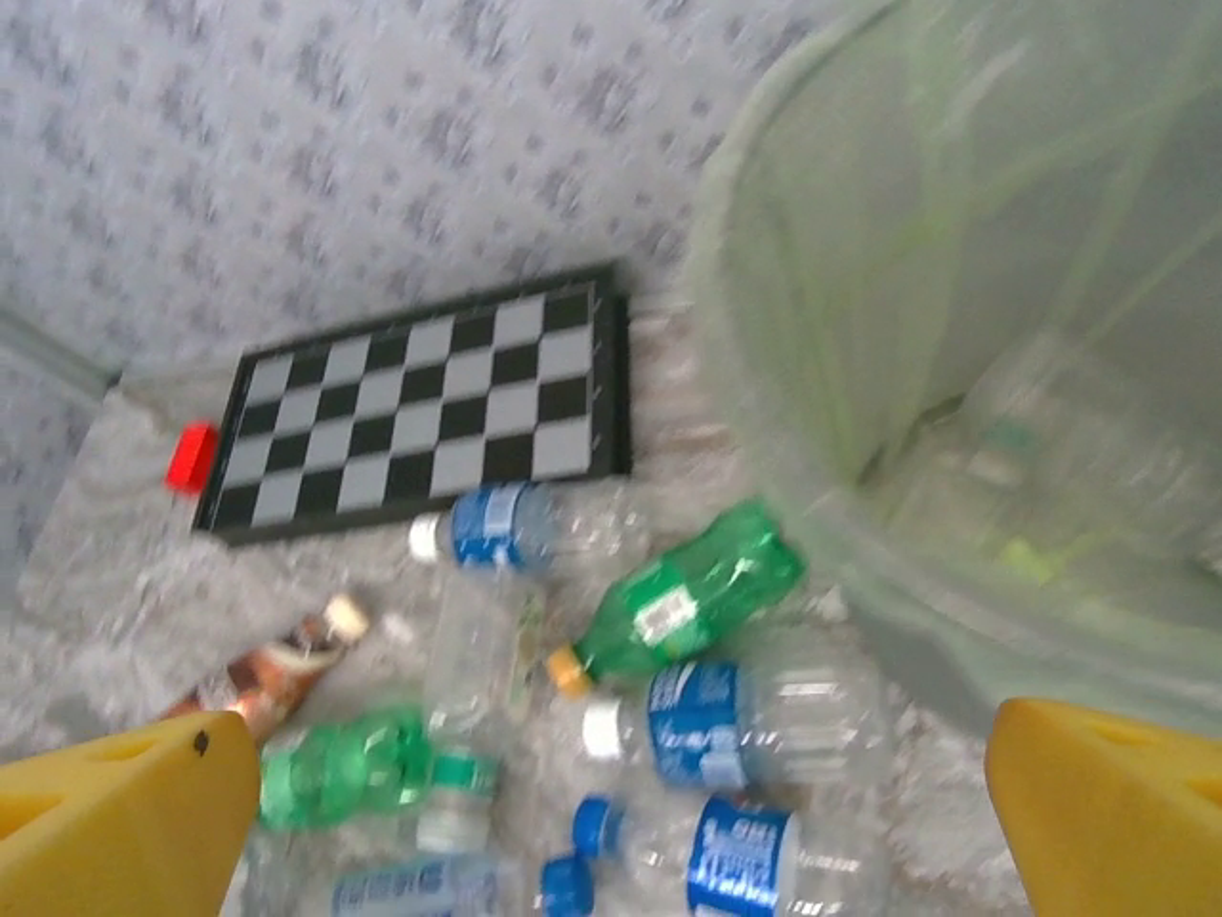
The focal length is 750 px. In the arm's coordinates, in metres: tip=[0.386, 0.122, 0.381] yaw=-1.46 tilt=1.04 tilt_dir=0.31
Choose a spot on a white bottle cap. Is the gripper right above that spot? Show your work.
White bottle cap: pixel (600, 725)
Going straight down, the gripper lands at: (844, 876)
Offset right in the image ≈ -0.115 m
Offset up in the image ≈ 0.077 m
Image right, in the arm's axes = (cos(yaw), sin(yaw)) = (cos(-1.46), sin(-1.46)) = (0.111, -0.994)
Image up, in the arm's axes = (-sin(yaw), cos(yaw)) = (0.994, 0.111)
Move = offset right * image right + offset up * image up = -0.115 * (0.111, -0.994) + 0.077 * (0.994, 0.111) = (0.064, 0.123) m
Goal = tip + move = (0.386, 0.122) + (0.064, 0.123) = (0.450, 0.245) m
Length of the move = sqrt(0.064^2 + 0.123^2) = 0.139 m
Lined up (within 0.02 m)? 0.139 >= 0.02, so no
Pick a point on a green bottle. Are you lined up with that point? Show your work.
Green bottle: pixel (363, 765)
Going straight down, the gripper lands at: (844, 876)
Offset right in the image ≈ -0.257 m
Offset up in the image ≈ 0.065 m
Image right, in the arm's axes = (cos(yaw), sin(yaw)) = (cos(-1.46), sin(-1.46)) = (0.111, -0.994)
Image up, in the arm's axes = (-sin(yaw), cos(yaw)) = (0.994, 0.111)
Move = offset right * image right + offset up * image up = -0.257 * (0.111, -0.994) + 0.065 * (0.994, 0.111) = (0.036, 0.263) m
Goal = tip + move = (0.386, 0.122) + (0.036, 0.263) = (0.422, 0.385) m
Length of the move = sqrt(0.036^2 + 0.263^2) = 0.265 m
Lined up (within 0.02 m)? 0.265 >= 0.02, so no
